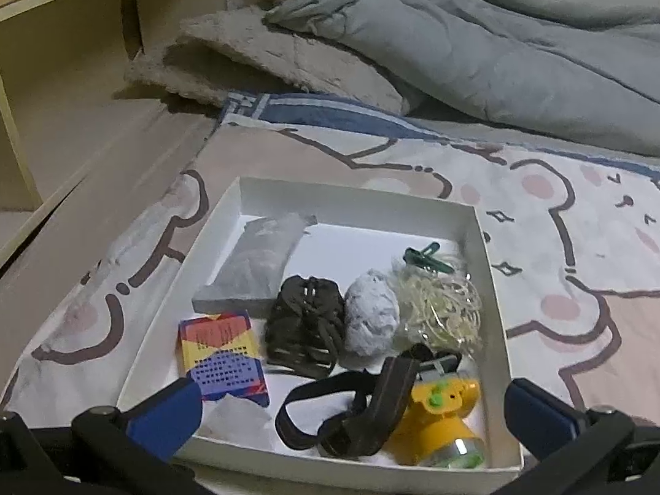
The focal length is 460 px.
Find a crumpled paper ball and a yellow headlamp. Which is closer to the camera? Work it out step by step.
Crumpled paper ball: at (372, 322), depth ≈ 35.9 cm
Yellow headlamp: at (440, 414), depth ≈ 28.9 cm
Compare the depths: 28.9 < 35.9
Closer to the camera: yellow headlamp
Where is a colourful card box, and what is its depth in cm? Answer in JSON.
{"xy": [222, 359], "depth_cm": 34.4}
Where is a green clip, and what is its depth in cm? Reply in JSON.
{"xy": [425, 258], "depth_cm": 44.5}
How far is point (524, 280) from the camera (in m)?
0.476
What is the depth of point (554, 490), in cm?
6.5
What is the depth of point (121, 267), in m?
0.405
